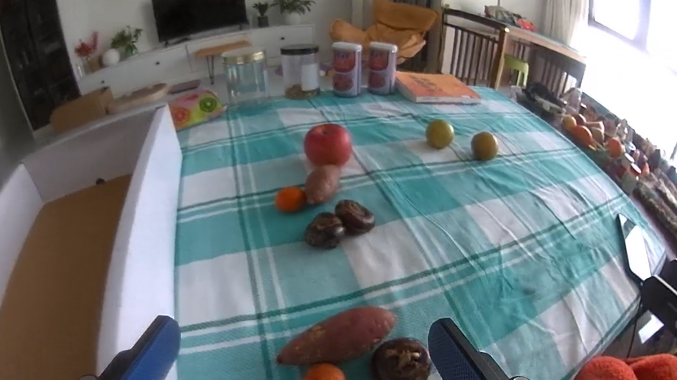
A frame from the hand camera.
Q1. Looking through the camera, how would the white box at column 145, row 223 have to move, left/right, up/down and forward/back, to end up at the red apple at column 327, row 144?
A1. 17.1 centimeters right, 10.7 centimeters up and 14.1 centimeters forward

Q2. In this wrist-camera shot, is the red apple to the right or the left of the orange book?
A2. left

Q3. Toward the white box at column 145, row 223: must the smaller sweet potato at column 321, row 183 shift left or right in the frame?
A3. left

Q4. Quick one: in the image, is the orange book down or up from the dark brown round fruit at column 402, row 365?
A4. up

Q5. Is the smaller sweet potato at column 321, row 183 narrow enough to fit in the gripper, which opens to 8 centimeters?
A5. yes

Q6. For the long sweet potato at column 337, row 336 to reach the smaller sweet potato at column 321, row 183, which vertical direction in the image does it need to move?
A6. up

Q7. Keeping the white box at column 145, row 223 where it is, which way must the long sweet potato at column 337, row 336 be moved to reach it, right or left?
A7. left

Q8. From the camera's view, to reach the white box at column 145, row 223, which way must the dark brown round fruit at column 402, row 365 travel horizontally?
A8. left

